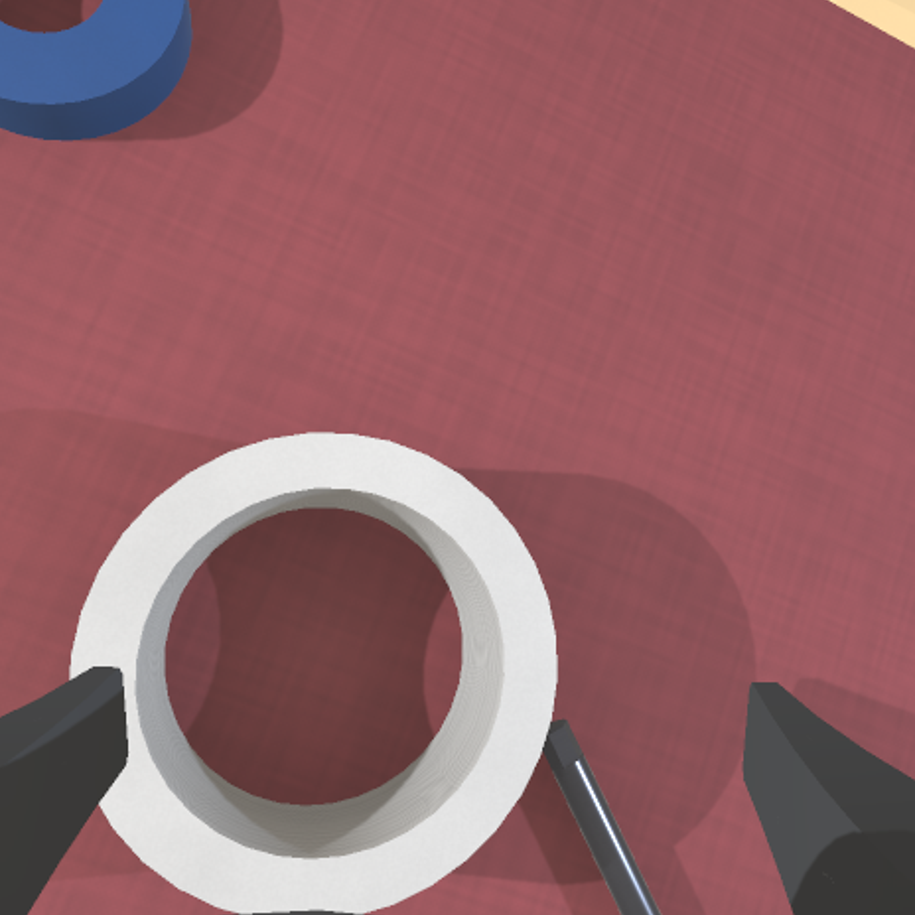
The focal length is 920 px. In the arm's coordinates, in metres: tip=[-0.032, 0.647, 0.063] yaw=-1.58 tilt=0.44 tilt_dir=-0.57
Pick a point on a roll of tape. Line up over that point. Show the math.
Roll of tape: pixel (391, 819)
Spot straight below the gripper: (363, 659)
Error right in the picture ≈ 0.004 m
Error up in the picture ≈ -0.032 m
Picture right, in the arm's axes = (cos(yaw), sin(yaw)) = (cos(-1.58), sin(-1.58)) = (-0.009, -1.000)
Picture up, in the arm's axes = (-sin(yaw), cos(yaw)) = (1.000, -0.009)
Move = error right · picture right + error up · picture up = 0.004 · (-0.009, -1.000) + (-0.032) · (1.000, -0.009) = (-0.032, -0.004) m
New position = tip + move = (-0.032, 0.647) + (-0.032, -0.004) = (-0.064, 0.643) m
Distance to move = √((-0.032)² + (-0.004)²) = 0.032 m
Lined up already (within 0.02 m)? 0.032 ≥ 0.02, so no
